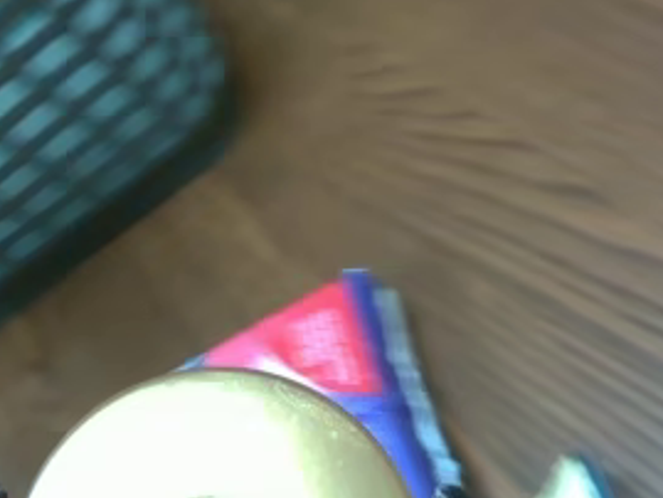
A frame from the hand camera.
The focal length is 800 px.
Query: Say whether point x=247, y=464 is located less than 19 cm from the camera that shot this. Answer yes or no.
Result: Yes.
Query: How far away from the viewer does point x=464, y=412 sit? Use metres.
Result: About 0.366 m.
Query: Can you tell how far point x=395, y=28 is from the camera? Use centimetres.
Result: About 48.4 cm.
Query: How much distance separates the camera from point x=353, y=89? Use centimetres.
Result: About 47.8 cm.
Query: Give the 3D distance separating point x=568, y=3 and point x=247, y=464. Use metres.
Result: About 0.400 m.
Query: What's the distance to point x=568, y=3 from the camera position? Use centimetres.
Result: About 43.6 cm.
